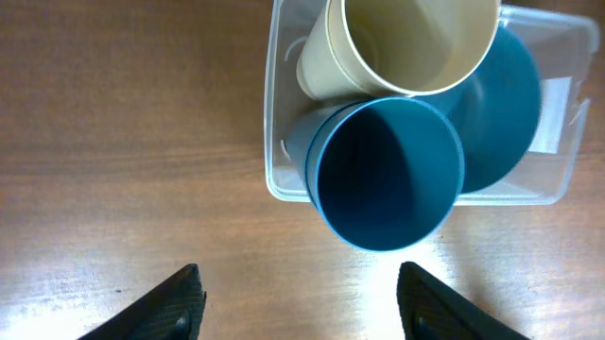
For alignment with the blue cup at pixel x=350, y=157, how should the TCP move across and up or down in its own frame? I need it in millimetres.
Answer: right by 52, down by 64
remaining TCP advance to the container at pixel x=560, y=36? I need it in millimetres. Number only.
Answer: 265
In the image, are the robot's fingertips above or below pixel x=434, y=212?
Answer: below
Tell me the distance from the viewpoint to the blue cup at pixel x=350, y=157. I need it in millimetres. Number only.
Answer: 340
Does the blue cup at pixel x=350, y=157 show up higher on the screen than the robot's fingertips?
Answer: yes
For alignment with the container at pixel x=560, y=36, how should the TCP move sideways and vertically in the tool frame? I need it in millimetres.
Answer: right by 259, up by 59
